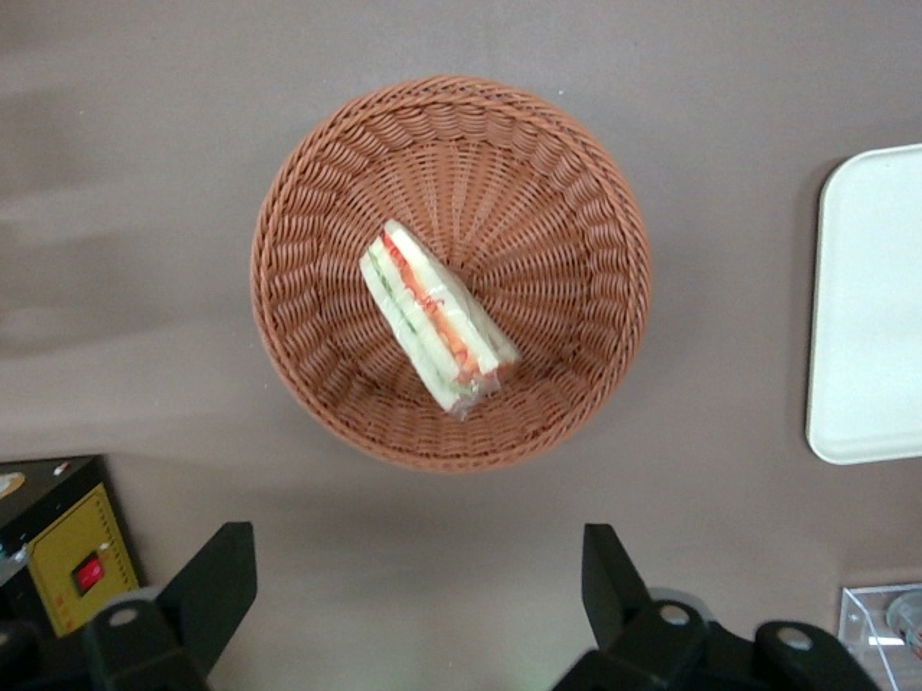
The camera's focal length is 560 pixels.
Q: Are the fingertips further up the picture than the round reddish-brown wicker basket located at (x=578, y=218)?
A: no
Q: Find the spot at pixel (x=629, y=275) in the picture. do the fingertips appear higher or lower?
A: lower
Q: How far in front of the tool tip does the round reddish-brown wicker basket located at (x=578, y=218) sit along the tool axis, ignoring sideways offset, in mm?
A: ~286 millimetres
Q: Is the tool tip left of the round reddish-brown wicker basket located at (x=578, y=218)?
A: yes
